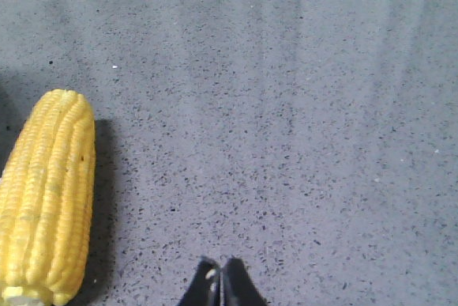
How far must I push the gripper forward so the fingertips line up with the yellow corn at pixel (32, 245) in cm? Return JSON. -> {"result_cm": 6.2}
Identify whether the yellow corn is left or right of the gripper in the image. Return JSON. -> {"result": "left"}
